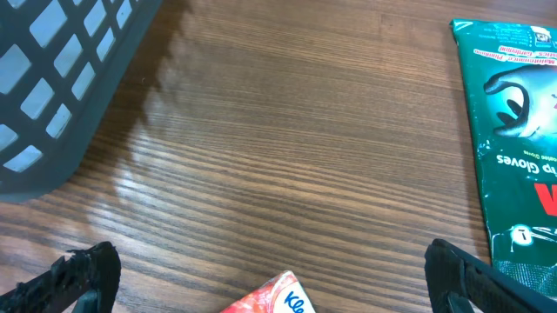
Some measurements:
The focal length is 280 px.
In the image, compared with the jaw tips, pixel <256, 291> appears lower.
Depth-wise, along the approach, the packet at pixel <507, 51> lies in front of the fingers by 246 millimetres.
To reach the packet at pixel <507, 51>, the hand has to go right.
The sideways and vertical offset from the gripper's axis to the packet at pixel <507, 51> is 243 millimetres to the right and 43 millimetres up.
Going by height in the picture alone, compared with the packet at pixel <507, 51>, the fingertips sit lower.
